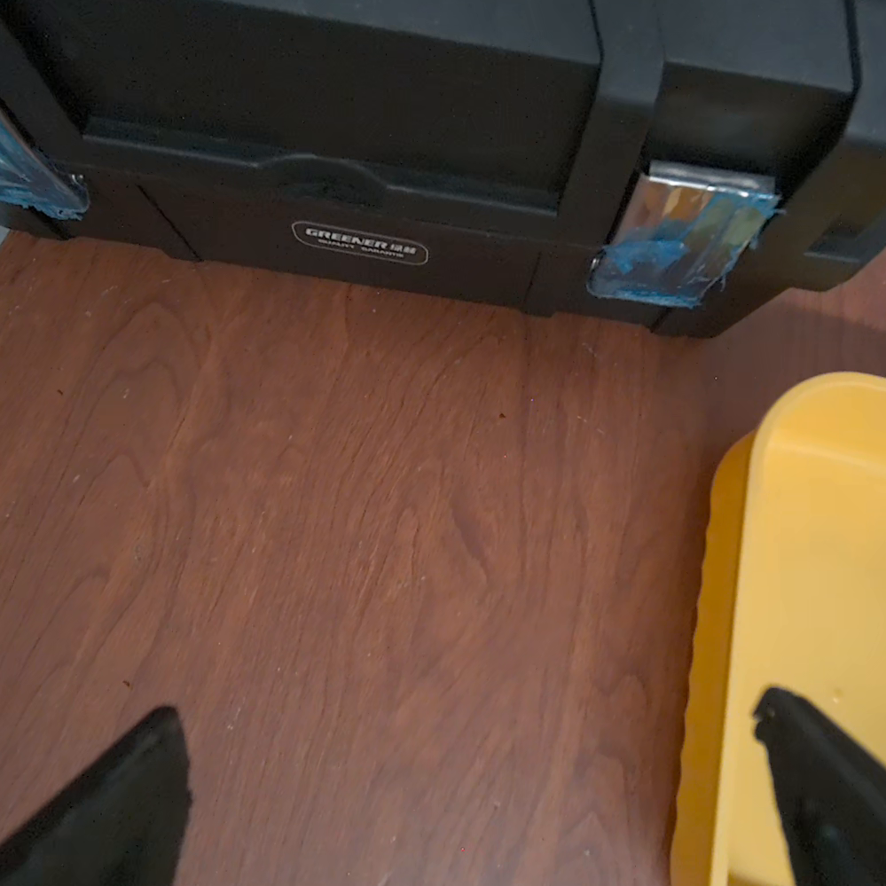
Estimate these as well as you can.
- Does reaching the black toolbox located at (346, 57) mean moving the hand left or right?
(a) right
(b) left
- b
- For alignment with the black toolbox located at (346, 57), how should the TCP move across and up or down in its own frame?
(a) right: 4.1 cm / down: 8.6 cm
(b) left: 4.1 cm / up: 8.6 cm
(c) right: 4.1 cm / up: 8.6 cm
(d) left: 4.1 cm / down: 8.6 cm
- b
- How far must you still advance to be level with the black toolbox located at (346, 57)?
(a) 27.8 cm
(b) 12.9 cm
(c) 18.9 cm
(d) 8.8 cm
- b
